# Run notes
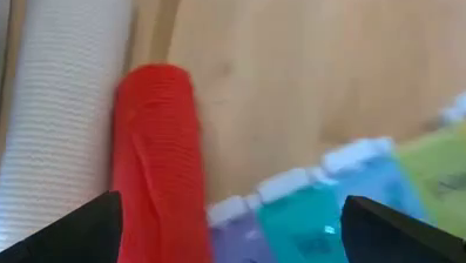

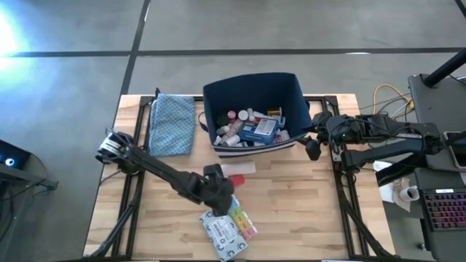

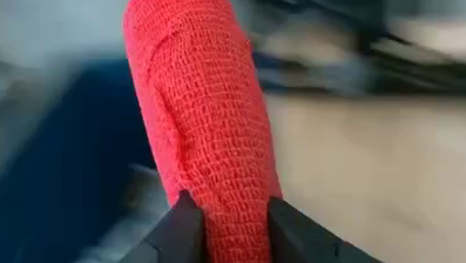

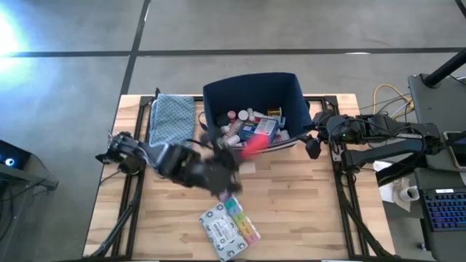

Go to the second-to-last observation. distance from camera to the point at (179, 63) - 0.102m
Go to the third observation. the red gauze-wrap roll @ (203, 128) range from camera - 0.096m
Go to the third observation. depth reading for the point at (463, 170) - 0.495m
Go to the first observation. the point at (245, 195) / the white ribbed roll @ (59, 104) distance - 0.104m
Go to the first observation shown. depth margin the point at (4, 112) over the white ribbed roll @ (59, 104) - 0.050m
